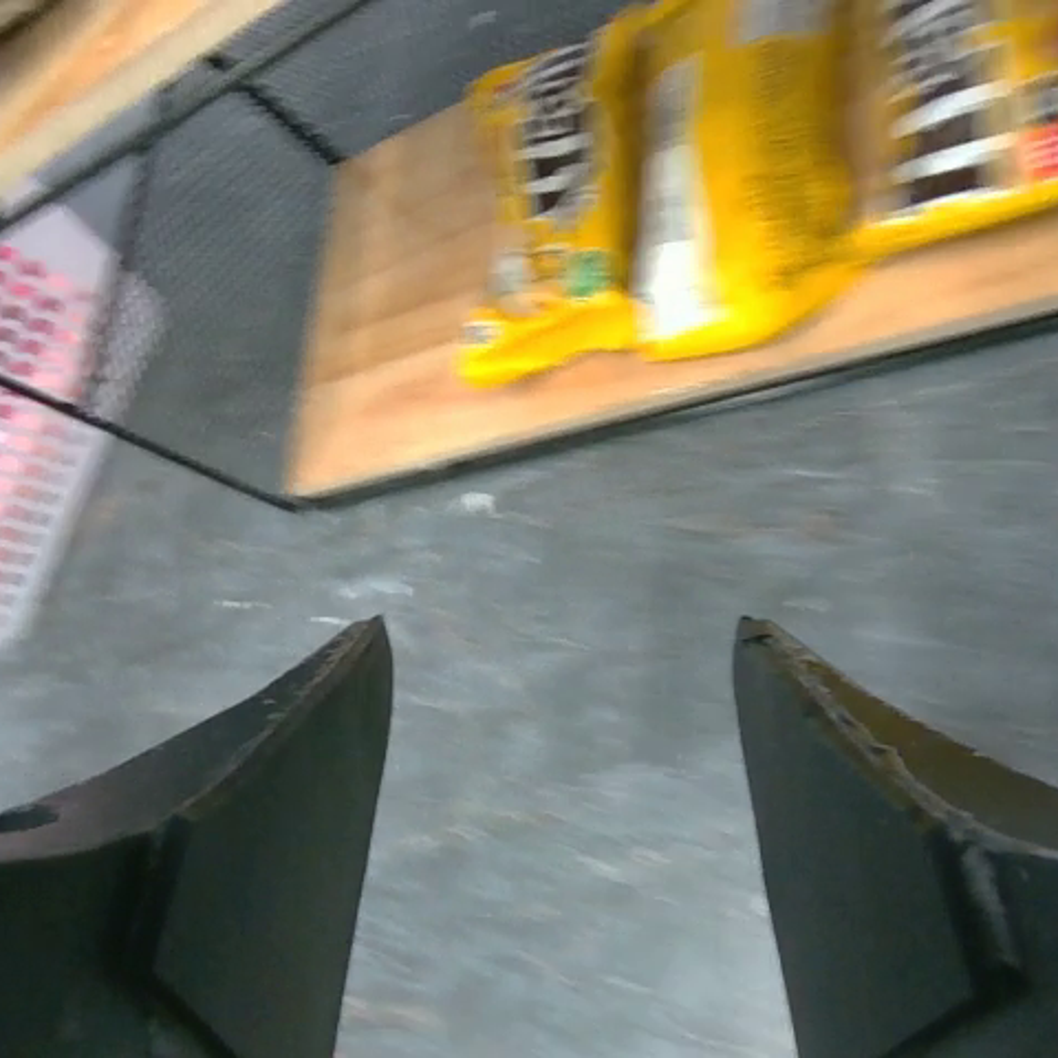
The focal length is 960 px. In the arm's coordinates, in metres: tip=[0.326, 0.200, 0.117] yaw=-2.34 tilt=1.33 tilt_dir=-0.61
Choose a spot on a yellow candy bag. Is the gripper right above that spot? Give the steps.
Yellow candy bag: at (999, 131)
Going straight down, the gripper lands at: (812, 743)
Error right in the image ~ 0.071 m
Error up in the image ~ 0.119 m
Image right, in the arm's axes = (cos(yaw), sin(yaw)) = (cos(-2.34), sin(-2.34)) = (-0.696, -0.718)
Image up, in the arm's axes = (-sin(yaw), cos(yaw)) = (0.718, -0.696)
Move = error right * image right + error up * image up = 0.071 * (-0.696, -0.718) + 0.119 * (0.718, -0.696) = (0.036, -0.134) m
Goal = tip + move = (0.326, 0.200) + (0.036, -0.134) = (0.362, 0.066) m
Distance to move = sqrt(0.036**2 + (-0.134)**2) = 0.139 m
Lined up (within 0.02 m)? 0.139 >= 0.02, so no
